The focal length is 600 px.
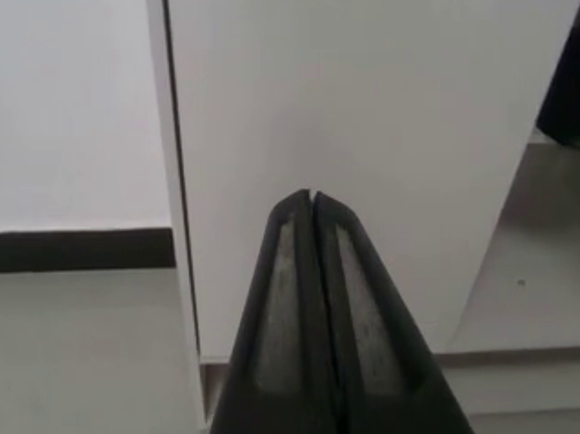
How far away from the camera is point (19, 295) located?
81.0cm

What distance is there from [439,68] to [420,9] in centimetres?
4.3

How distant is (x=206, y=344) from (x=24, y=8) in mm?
398

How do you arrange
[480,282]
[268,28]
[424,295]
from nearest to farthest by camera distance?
[268,28] < [424,295] < [480,282]

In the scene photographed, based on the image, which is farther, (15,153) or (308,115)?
(15,153)

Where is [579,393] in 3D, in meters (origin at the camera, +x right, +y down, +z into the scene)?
(0.354, 0.217, 0.737)

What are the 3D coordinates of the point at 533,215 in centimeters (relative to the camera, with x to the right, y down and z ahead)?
(31.4, -0.2, 78.4)

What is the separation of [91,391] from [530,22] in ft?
2.017

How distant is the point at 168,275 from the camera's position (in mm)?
846

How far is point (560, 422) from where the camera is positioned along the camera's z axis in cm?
72.9

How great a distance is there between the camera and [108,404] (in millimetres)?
704

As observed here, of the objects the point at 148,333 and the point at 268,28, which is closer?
the point at 268,28

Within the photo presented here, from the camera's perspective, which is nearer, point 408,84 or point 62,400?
point 408,84

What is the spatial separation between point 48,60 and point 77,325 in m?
0.342

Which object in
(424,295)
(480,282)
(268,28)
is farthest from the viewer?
(480,282)

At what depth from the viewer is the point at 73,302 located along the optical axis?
804mm

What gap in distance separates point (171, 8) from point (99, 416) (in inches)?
20.80

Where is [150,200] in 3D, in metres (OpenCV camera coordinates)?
(-0.188, -0.022, 0.796)

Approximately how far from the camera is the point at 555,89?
55.5 centimetres

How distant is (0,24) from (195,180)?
0.367 metres

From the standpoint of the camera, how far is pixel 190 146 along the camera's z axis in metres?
0.398

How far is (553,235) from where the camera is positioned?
29.88 inches

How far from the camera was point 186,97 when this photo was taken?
374 mm
